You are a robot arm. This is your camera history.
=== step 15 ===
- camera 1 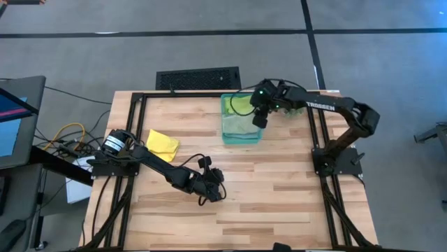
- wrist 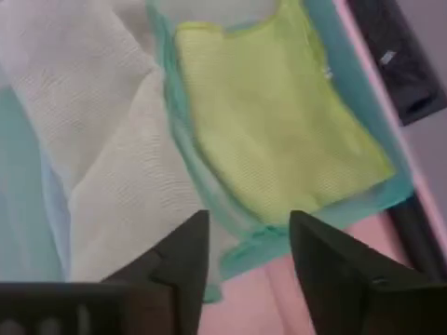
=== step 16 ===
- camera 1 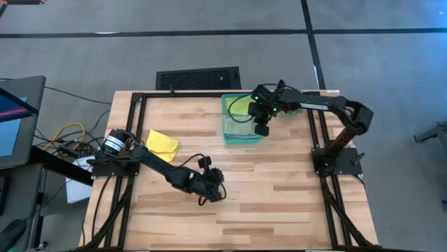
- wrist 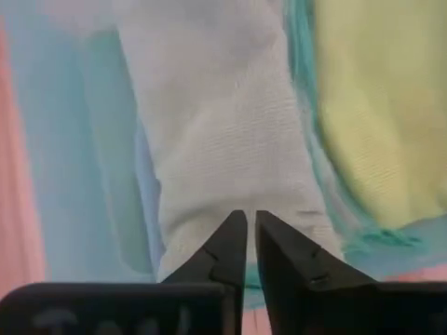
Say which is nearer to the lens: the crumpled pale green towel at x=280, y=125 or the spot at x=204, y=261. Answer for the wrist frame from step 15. the spot at x=204, y=261
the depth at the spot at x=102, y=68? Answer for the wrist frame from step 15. 16.0 cm
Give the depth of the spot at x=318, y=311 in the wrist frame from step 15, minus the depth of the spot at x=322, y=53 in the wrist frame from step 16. -10.5 cm
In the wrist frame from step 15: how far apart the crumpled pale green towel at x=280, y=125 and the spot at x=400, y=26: 17.2 cm
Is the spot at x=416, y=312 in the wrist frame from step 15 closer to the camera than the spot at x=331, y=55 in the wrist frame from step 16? yes
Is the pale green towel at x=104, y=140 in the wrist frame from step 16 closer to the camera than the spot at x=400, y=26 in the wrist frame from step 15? yes
